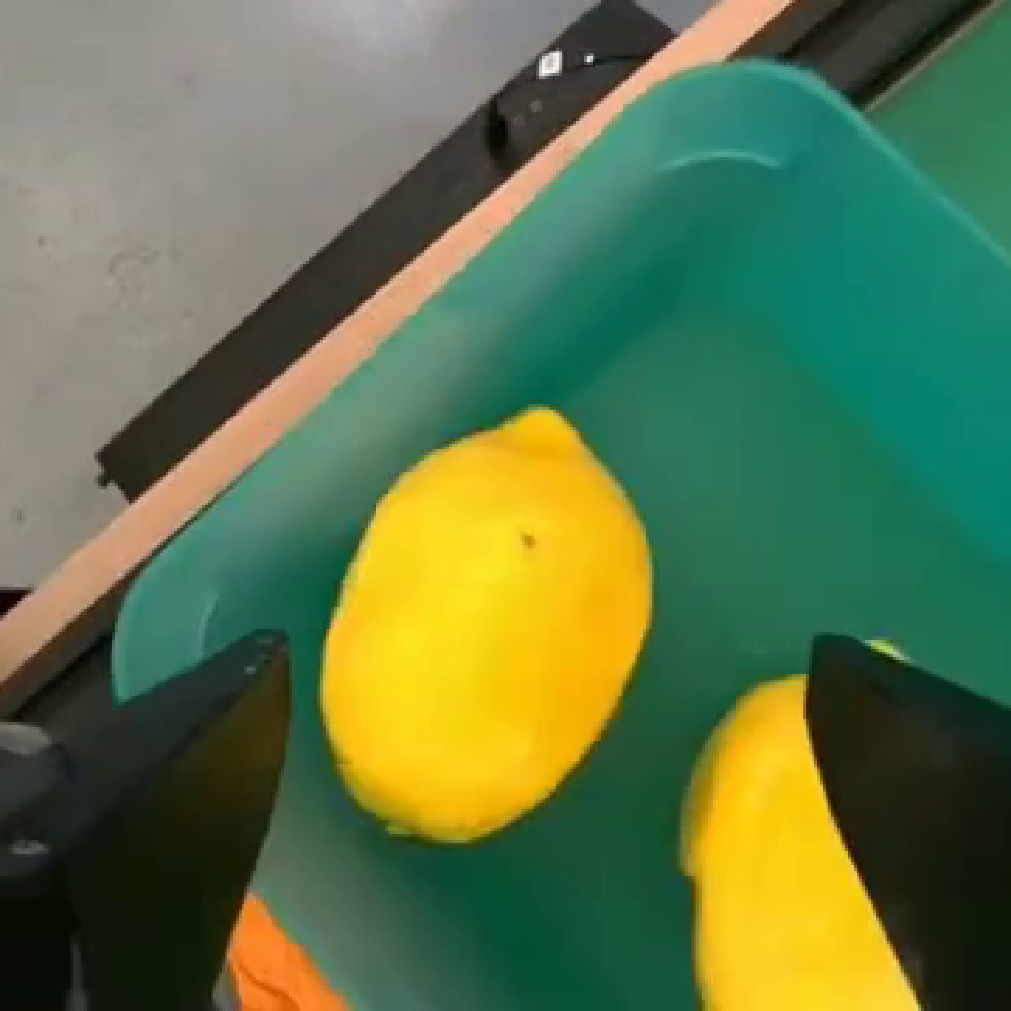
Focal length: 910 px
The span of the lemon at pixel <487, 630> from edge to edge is 48 millimetres.
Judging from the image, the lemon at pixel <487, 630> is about 69 millimetres long.
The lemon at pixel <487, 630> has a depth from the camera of 132 millimetres.
